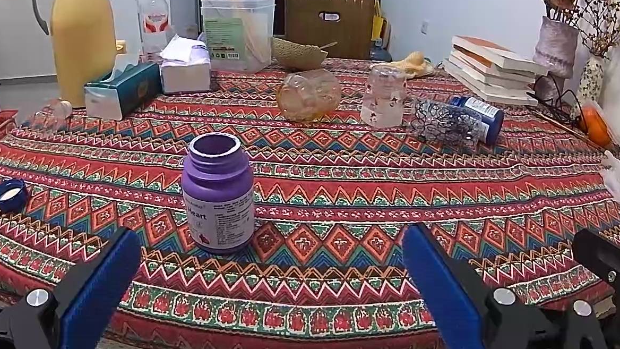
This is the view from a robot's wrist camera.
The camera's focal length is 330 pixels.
**Question:** Dragging the mouse pointer from the yellow thermos jug to the purple bottle at pixel (x=218, y=173) in this image, which way would it move, right or left?
**Answer:** right

**Question:** If y counts upward from the bottom of the image, does min(y of the purple bottle at pixel (x=218, y=173), y of the yellow thermos jug) equal the y of the purple bottle at pixel (x=218, y=173)?
**Answer:** yes

**Question:** If you crop this photo a little at a time from the top edge, which of the yellow thermos jug or the purple bottle at pixel (x=218, y=173) gets cut off first?
**Answer:** the yellow thermos jug

**Question:** Which of the image's two halves, right or left, should you print if you want the yellow thermos jug in the print?
**Answer:** left

**Question:** Is the sign of range_to(the purple bottle at pixel (x=218, y=173)) minus range_to(the yellow thermos jug) positive or negative?
**Answer:** negative

